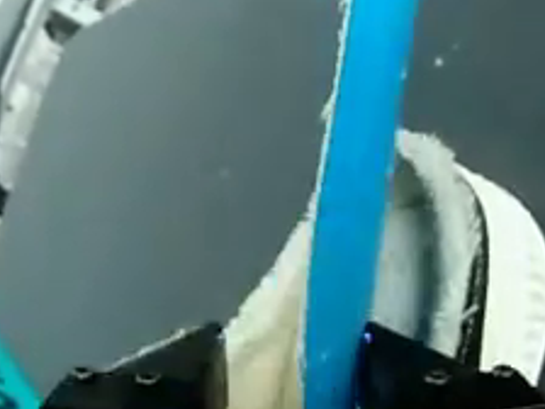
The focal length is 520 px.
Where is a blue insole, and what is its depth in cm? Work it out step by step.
Location: (339, 210)
Edges: (313, 227), (383, 235)
Size in pixels = √((383 - 313)² + (235 - 227)²) = 70 px
Actual size ≈ 1.4 cm
Distance = focal length × actual size / size in pixels = 520 × 1.4 / 70 = 10.4 cm
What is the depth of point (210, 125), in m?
0.311
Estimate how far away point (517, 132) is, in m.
0.176
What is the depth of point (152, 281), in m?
0.296
